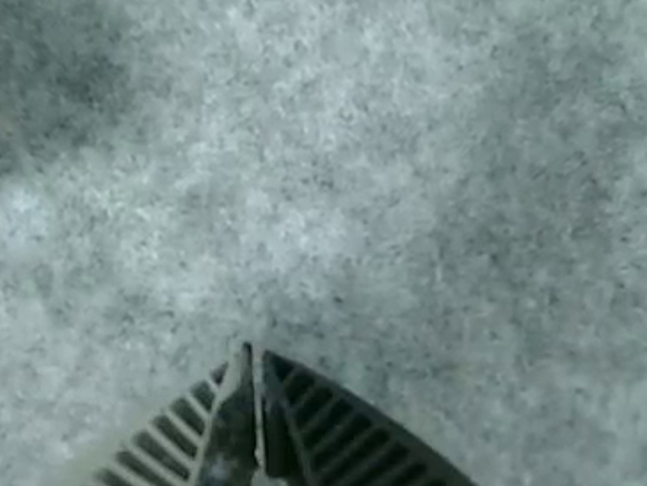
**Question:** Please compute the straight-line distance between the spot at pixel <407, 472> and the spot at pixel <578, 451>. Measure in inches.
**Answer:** Approx. 2.6 inches

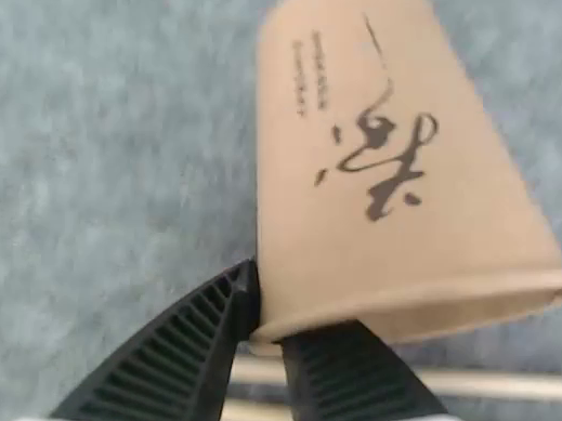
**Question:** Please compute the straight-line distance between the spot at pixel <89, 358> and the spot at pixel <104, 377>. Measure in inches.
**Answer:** Approx. 2.4 inches

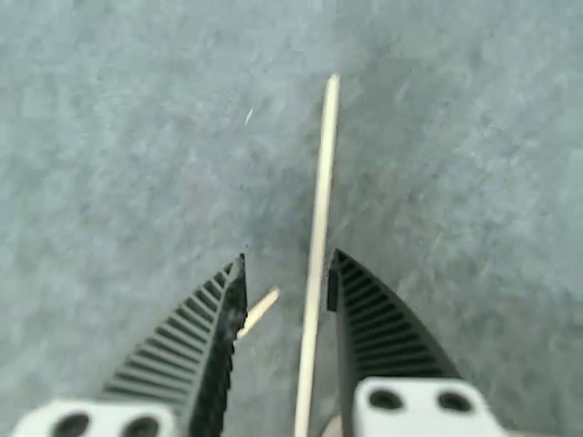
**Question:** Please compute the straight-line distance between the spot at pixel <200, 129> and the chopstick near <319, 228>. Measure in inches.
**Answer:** Approx. 2.5 inches

